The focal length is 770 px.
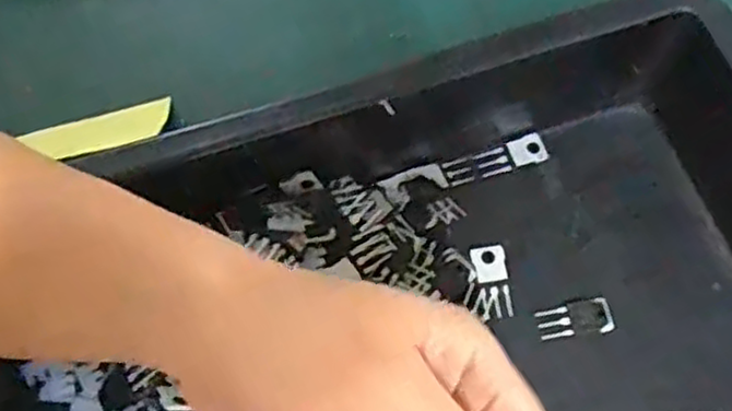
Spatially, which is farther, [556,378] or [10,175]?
[556,378]

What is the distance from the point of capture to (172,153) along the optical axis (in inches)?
12.53

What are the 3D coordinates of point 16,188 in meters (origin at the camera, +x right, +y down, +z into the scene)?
(-0.112, -0.005, 0.247)

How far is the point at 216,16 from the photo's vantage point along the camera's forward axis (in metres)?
0.457

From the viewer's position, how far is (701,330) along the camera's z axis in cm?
35.0

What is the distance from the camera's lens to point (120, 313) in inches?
9.45

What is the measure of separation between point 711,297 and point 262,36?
0.283 metres

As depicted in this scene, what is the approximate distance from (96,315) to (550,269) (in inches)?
8.33

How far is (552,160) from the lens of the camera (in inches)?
15.20

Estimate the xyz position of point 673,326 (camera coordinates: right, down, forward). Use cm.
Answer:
(14.1, 5.5, 35.3)

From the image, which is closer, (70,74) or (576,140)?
(576,140)

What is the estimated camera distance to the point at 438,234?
0.361 m

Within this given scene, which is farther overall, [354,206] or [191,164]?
[354,206]

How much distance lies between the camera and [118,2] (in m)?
0.456

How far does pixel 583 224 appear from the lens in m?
0.373

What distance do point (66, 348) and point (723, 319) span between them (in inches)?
11.04

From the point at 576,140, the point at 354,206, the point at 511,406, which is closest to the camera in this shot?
the point at 511,406

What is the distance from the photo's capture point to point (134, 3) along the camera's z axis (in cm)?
45.4

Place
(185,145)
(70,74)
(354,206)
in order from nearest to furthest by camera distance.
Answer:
1. (185,145)
2. (354,206)
3. (70,74)

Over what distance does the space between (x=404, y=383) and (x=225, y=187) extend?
0.158 m

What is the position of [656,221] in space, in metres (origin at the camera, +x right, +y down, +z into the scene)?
(0.141, 0.008, 0.373)

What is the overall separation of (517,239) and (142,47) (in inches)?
9.74

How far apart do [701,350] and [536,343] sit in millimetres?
74
